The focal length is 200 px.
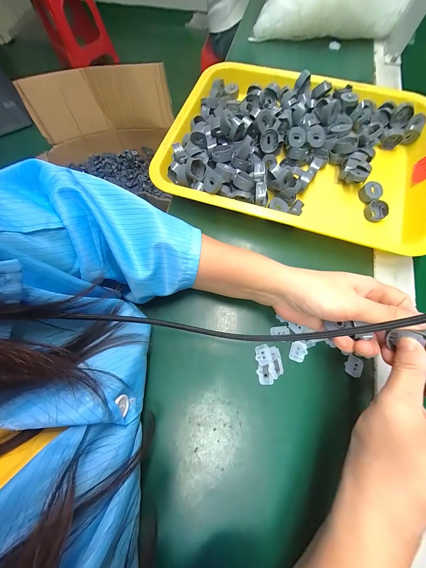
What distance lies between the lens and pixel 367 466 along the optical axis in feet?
0.431

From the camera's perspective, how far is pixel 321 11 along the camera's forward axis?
38.2 centimetres

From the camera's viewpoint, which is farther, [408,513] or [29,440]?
[29,440]

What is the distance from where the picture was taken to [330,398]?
21.3cm

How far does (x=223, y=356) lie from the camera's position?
24.9 centimetres

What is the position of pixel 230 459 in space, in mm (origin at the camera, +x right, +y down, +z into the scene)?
(18, 176, 201)

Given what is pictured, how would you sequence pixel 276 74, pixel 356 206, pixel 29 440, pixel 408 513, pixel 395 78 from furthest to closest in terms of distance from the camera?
pixel 395 78, pixel 276 74, pixel 356 206, pixel 29 440, pixel 408 513

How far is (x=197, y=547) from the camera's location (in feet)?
0.589

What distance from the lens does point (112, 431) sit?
170 mm

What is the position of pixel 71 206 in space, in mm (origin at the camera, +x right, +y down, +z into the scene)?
(-124, -68, 175)

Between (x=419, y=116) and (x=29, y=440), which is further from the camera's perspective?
(x=419, y=116)

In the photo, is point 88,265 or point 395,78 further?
point 395,78

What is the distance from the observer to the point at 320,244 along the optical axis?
281 mm

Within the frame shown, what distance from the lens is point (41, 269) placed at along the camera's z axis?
0.499 feet

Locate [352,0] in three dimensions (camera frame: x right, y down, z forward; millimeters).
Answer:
(260, -527, 369)

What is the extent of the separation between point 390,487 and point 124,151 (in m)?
1.307

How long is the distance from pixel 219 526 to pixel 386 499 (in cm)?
15.1

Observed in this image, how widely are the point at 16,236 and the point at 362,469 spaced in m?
0.288

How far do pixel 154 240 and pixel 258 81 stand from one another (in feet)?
1.211

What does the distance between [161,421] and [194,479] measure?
6.1cm

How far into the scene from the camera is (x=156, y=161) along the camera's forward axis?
28.9 cm

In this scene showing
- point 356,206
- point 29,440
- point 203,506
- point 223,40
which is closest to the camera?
point 29,440

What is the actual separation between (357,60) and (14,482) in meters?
0.763
